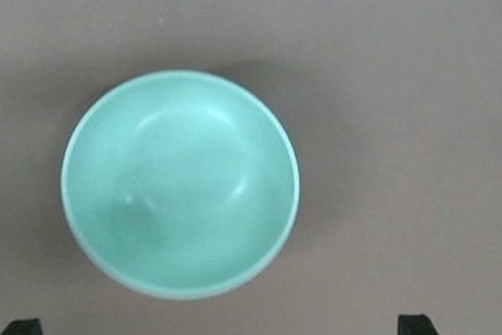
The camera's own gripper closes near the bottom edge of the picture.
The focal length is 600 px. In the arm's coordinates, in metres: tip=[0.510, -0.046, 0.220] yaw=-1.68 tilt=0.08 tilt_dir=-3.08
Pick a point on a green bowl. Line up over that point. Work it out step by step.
Green bowl: pixel (180, 172)
Spot straight below the gripper: (235, 139)
Offset right in the picture ≈ -0.034 m
Offset up in the picture ≈ -0.021 m
Picture right, in the arm's axes = (cos(yaw), sin(yaw)) = (cos(-1.68), sin(-1.68)) = (-0.109, -0.994)
Picture up, in the arm's axes = (-sin(yaw), cos(yaw)) = (0.994, -0.109)
Move = offset right × picture right + offset up × picture up = -0.034 × (-0.109, -0.994) + (-0.021) × (0.994, -0.109) = (-0.017, 0.036) m
Target = tip + move = (0.510, -0.046) + (-0.017, 0.036) = (0.493, -0.010) m
Length of the move = √((-0.017)² + 0.036²) = 0.040 m
Lined up before moving (within 0.02 m)? 0.040 ≥ 0.02, so no
